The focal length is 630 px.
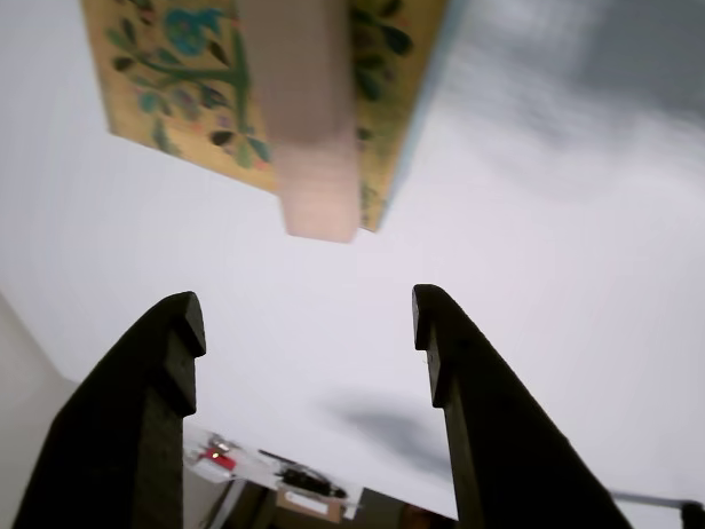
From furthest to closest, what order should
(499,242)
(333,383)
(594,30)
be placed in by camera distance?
1. (333,383)
2. (499,242)
3. (594,30)

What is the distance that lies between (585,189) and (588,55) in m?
0.056

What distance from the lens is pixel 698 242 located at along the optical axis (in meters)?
0.218

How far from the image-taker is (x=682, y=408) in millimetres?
280

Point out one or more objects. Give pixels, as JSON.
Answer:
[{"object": "box", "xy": [163, 92]}]

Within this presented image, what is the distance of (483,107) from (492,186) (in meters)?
0.035

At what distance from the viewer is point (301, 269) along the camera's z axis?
1.072ft

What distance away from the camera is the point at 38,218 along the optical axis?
429mm

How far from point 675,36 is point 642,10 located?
15mm

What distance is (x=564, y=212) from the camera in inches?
9.49

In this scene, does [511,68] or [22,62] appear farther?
[22,62]

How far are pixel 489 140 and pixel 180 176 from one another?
0.554 feet

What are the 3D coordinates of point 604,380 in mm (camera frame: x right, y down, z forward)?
(127, 59, 293)

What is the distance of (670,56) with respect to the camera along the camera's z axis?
0.603 ft

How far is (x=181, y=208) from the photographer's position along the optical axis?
0.339m

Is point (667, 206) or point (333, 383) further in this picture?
point (333, 383)

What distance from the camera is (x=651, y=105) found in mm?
198

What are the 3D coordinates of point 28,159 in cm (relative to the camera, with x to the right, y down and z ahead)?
(-23.6, -7.4, 38.3)
